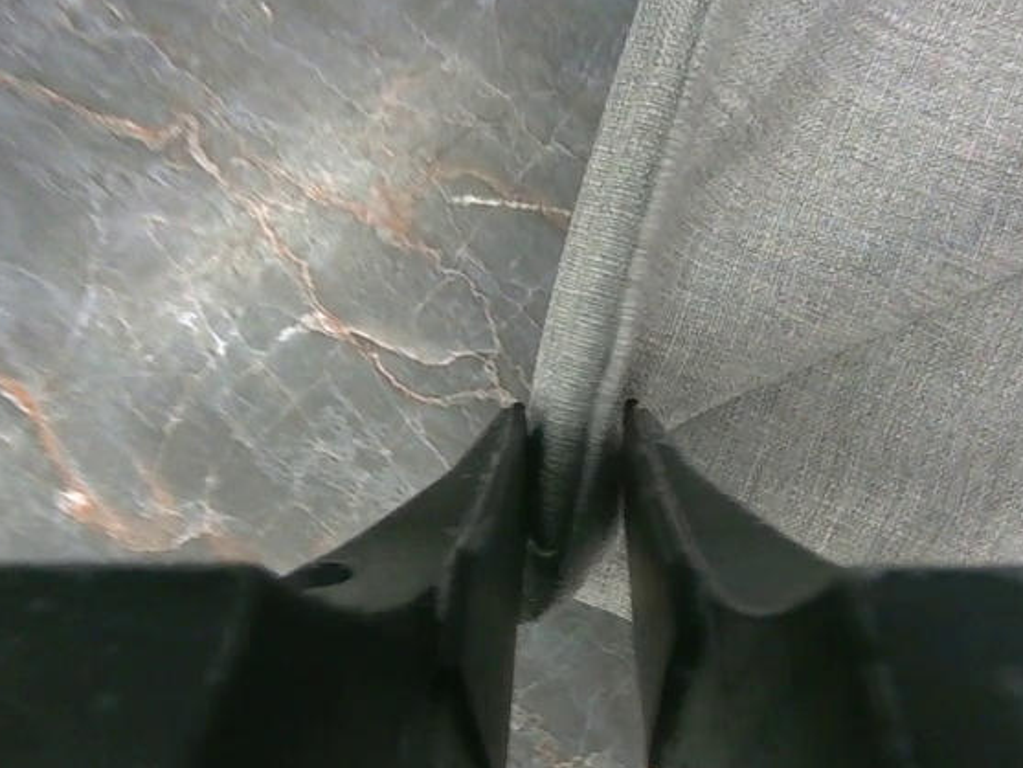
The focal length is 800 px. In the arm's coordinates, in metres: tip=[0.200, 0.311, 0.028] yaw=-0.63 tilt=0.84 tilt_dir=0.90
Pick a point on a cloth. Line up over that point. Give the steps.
Cloth: pixel (963, 278)
Going straight down, the gripper lands at: (575, 424)
Gap right in the image ≈ 0.081 m
Gap up in the image ≈ 0.028 m
Image right, in the arm's axes = (cos(yaw), sin(yaw)) = (cos(-0.63), sin(-0.63)) = (0.808, -0.589)
Image up, in the arm's axes = (-sin(yaw), cos(yaw)) = (0.589, 0.808)
Move = gap right × image right + gap up × image up = 0.081 × (0.808, -0.589) + 0.028 × (0.589, 0.808) = (0.082, -0.025) m
Goal = tip + move = (0.200, 0.311) + (0.082, -0.025) = (0.282, 0.286) m
Length of the move = √(0.082² + (-0.025)²) = 0.086 m
Lined up already (within 0.02 m)? 0.086 ≥ 0.02, so no
